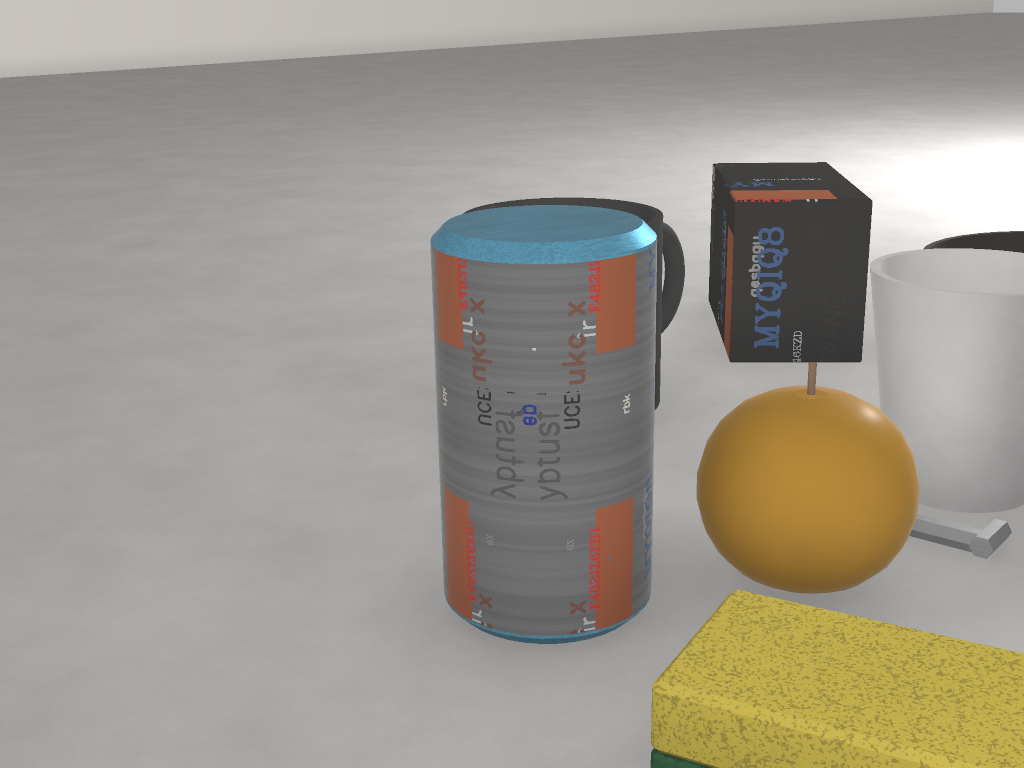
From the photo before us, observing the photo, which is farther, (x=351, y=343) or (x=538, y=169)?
(x=538, y=169)

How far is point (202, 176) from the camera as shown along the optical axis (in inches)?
50.80

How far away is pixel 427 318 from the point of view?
74.2cm

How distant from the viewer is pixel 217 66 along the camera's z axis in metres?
2.88

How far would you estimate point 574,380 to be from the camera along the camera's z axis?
13.84 inches

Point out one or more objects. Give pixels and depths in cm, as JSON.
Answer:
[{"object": "can", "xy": [545, 417], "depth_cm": 35.4}, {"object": "cup", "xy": [955, 371], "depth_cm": 44.5}]

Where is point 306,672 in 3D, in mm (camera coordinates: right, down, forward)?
(-59, 83, 368)

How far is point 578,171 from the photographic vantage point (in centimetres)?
127.4

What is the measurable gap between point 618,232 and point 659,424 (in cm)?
21.9

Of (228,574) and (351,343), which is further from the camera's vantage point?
(351,343)

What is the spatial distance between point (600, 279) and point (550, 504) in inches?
2.61

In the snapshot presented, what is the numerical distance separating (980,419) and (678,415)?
153mm

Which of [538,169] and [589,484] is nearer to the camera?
[589,484]

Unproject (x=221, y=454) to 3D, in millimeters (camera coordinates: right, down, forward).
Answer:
(-123, 30, 537)

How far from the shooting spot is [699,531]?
1.492 feet

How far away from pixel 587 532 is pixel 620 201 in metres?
0.27

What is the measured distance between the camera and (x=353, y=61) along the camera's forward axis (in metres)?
2.96

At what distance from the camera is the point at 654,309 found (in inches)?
14.53
